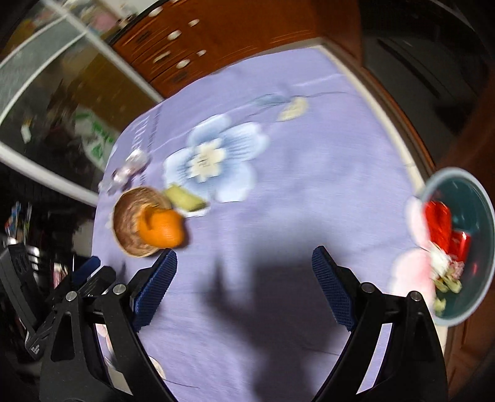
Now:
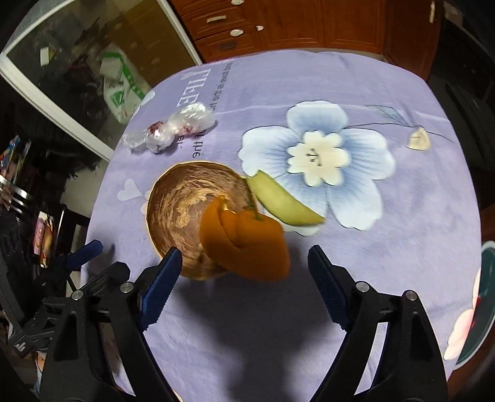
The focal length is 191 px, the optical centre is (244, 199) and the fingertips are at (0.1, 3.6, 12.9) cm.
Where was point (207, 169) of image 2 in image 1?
[140, 191]
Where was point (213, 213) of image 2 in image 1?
[144, 216]
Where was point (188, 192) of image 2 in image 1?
[135, 209]
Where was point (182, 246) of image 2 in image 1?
[138, 242]
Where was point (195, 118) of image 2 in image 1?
[133, 161]
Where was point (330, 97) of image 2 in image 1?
[220, 110]
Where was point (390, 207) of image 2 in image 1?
[263, 176]
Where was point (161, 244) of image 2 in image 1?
[124, 243]
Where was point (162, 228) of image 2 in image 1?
[124, 233]
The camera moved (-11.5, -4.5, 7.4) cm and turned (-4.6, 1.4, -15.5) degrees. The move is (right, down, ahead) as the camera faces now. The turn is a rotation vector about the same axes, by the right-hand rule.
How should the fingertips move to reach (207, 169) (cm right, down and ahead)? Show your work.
Same point in image 1: (140, 191)
Lens distortion: too large to triangulate
Estimated depth ≈ 17.5 cm
Right of the camera = (x − centre x) × depth ÷ focal length = (207 − 244) × 17.5 ÷ 191 = -3.4 cm
Down from the camera = (y − centre y) × depth ÷ focal length = (169 − 199) × 17.5 ÷ 191 = -2.7 cm
Offset = (right, down, depth) − fingertips = (-3.4, -2.7, 17.5) − (0.1, 3.6, 12.9) = (-3.5, -6.3, 4.6) cm
Would the fingertips close on that exact spot? no
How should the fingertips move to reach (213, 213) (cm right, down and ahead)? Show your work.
Same point in image 1: (144, 216)
Lens distortion: too large to triangulate
Estimated depth ≈ 14.7 cm
Right of the camera = (x − centre x) × depth ÷ focal length = (213 − 244) × 14.7 ÷ 191 = -2.4 cm
Down from the camera = (y − centre y) × depth ÷ focal length = (213 − 199) × 14.7 ÷ 191 = 1.1 cm
Offset = (right, down, depth) − fingertips = (-2.4, 1.1, 14.7) − (0.1, 3.6, 12.9) = (-2.5, -2.5, 1.8) cm
Would the fingertips close on that exact spot? no
